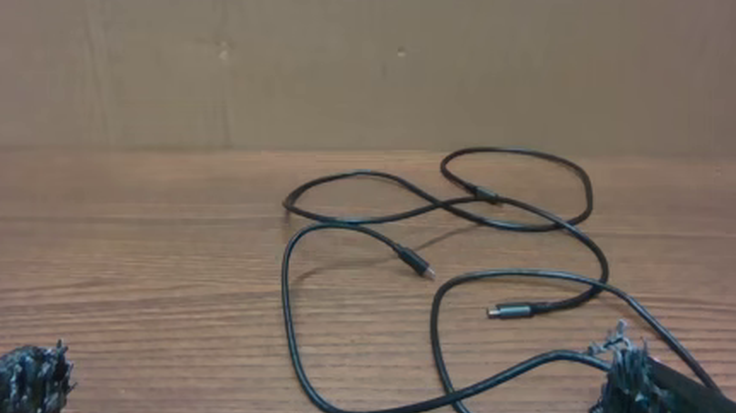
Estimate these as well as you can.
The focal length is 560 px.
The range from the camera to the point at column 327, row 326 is 37.9 centimetres.
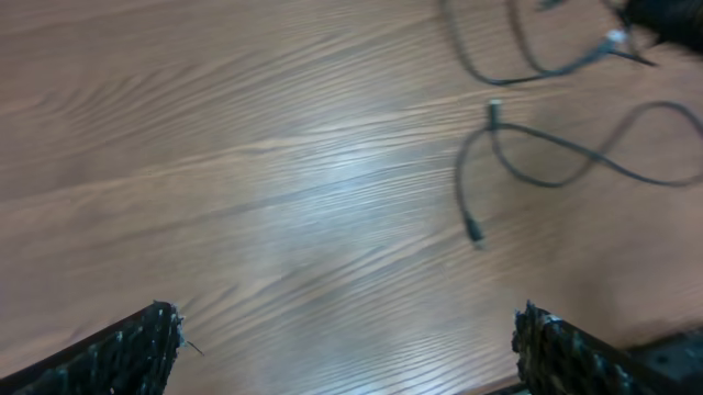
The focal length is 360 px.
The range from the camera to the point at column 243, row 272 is 42.5 centimetres.
